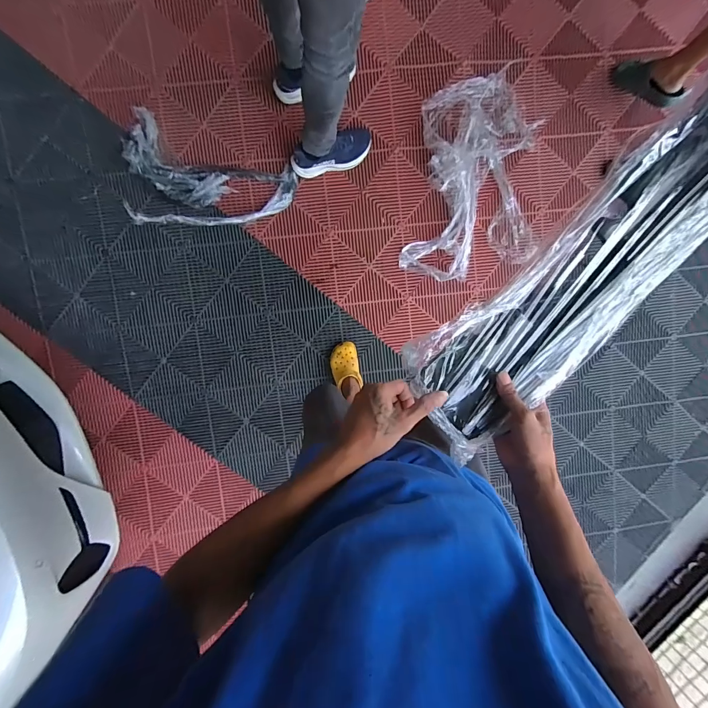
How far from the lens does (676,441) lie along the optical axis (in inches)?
59.43

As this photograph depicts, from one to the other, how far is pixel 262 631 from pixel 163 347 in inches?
54.69

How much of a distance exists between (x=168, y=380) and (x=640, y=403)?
80.20 inches

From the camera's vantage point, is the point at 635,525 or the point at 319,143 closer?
the point at 319,143

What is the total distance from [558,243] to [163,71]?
150.9 centimetres

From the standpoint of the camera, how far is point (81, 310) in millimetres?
1349

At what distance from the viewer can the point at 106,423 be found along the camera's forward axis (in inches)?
56.03

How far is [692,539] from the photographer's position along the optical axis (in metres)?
1.611

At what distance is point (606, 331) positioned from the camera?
461 millimetres

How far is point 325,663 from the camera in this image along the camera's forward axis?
183mm

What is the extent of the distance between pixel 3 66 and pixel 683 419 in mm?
3036

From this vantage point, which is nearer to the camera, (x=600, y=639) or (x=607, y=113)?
(x=600, y=639)

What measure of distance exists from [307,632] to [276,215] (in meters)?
1.329

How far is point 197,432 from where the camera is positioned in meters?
1.436

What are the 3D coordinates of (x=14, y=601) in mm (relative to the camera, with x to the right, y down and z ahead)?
(-866, 630, 864)

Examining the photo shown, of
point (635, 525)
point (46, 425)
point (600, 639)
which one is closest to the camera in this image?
point (600, 639)

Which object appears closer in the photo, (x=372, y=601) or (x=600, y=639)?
(x=372, y=601)

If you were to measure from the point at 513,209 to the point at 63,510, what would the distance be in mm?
1845

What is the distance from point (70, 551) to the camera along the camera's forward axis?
3.259 feet

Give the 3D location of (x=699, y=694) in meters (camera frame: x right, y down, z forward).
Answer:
(1.419, 1.397, 1.392)

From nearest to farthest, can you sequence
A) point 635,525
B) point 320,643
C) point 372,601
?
point 320,643, point 372,601, point 635,525

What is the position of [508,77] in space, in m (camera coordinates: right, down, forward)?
(0.606, -1.081, 1.326)

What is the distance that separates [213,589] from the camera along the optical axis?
1.069ft
